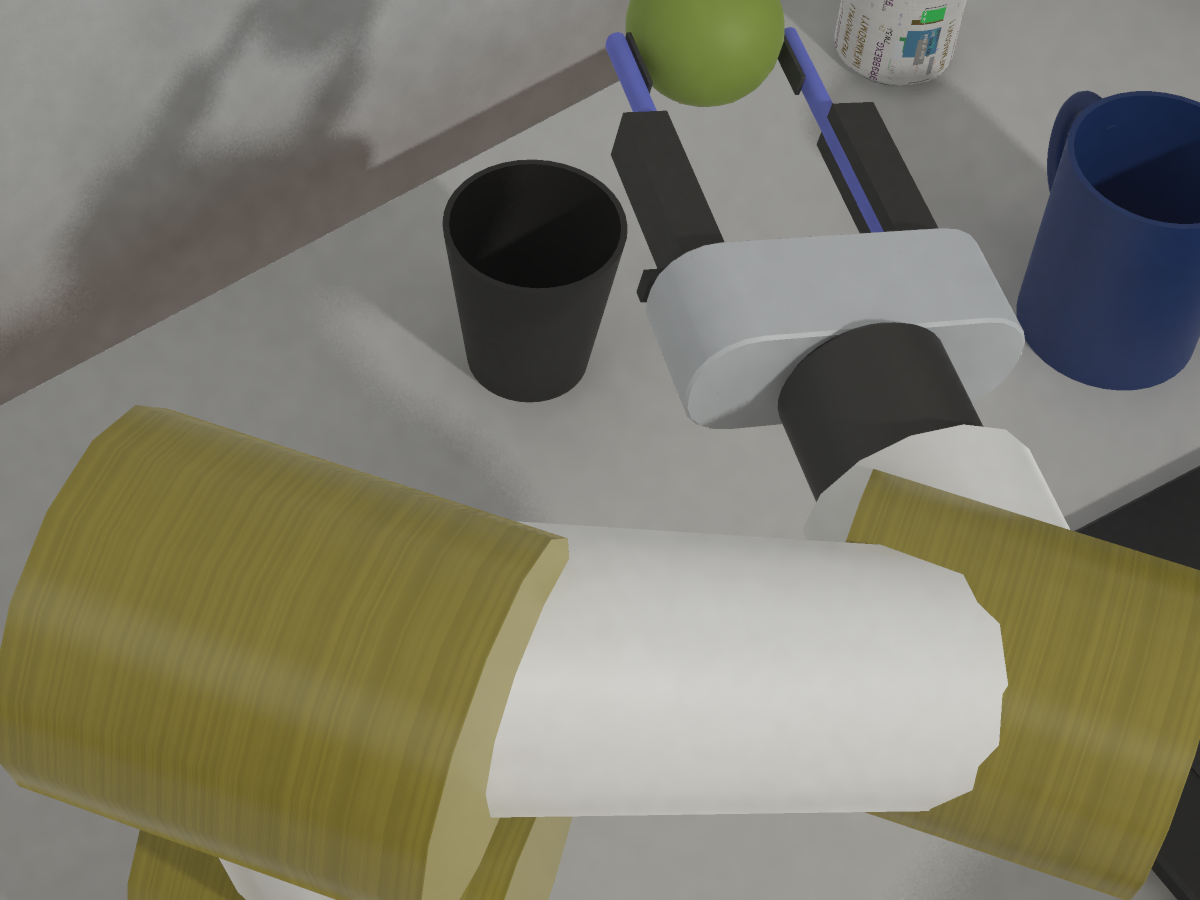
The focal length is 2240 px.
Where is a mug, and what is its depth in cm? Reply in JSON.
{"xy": [1112, 260], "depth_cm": 103.1}
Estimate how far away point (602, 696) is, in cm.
57.3
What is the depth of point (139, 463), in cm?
54.4
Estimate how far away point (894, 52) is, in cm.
119.8
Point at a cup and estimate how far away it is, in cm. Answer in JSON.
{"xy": [532, 249], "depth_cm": 107.2}
